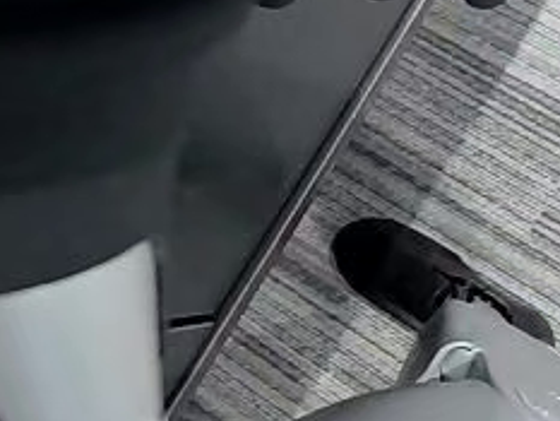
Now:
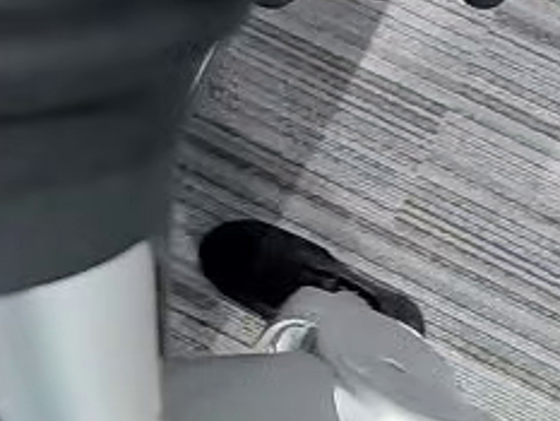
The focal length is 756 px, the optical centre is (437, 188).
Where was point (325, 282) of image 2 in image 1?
[460, 290]
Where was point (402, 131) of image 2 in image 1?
[544, 140]
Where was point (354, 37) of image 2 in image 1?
[503, 42]
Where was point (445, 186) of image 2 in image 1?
out of view
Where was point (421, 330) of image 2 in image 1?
[552, 349]
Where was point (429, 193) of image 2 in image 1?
out of view
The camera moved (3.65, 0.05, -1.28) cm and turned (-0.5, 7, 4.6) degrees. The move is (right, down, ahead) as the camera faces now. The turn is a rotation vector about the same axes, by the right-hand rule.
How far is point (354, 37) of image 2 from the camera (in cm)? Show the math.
In image 1: (503, 42)
Lens distortion: small
Without the rotation = (503, 42) rotated by (0.5, -7, -4.6) degrees = (398, 34)
Disparity in x = 398 − 354 = 44 px
Pixels from centre = 398 − 437 = -39 px
Depth = (focal length × move right − pixels from centre × move ahead) ÷ disparity = (756 × 3.65 − (-39) × (-1.28)) ÷ 44 = (2759.4 − 49.92) ÷ 44 = 2709.48 ÷ 44 = 61.6 cm
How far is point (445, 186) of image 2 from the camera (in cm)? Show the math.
In image 1: out of view, so can't triangulate
Depth ≈ 59.2 cm
